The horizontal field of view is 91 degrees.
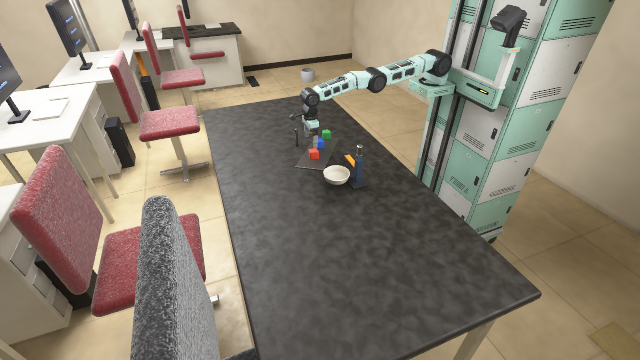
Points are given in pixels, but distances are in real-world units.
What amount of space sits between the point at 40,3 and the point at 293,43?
10.900 ft

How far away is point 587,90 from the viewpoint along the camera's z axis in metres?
2.390

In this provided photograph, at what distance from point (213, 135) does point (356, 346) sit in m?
1.478

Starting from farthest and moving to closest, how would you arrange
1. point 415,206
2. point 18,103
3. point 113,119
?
point 113,119
point 18,103
point 415,206

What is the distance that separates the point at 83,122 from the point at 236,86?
8.083 ft

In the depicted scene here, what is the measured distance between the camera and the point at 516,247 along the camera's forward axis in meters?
2.209

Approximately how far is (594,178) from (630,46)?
970 mm

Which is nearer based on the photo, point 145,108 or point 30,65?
point 145,108

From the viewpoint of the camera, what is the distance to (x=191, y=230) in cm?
160.8

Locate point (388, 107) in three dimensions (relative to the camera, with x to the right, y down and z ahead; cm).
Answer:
(89.3, -94.5, 407.6)

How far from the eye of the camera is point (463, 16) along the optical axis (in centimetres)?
158.8

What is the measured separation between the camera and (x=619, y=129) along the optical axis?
226.0 cm

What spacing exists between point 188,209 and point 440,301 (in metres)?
2.113

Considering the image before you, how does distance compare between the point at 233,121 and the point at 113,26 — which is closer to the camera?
the point at 233,121

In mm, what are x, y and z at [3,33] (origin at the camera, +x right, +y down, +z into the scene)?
(-3938, -1823, 3891)

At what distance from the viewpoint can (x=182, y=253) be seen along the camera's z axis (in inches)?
28.40

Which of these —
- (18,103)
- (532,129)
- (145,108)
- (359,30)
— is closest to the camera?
(532,129)

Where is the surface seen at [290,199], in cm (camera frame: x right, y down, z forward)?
(-13.6, 9.0, 144.5)

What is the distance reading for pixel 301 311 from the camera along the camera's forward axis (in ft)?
3.306

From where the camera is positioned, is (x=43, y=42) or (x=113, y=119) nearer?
(x=113, y=119)

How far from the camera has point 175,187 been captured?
2.773 metres

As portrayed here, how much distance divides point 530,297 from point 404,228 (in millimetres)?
474

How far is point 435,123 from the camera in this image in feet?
6.454
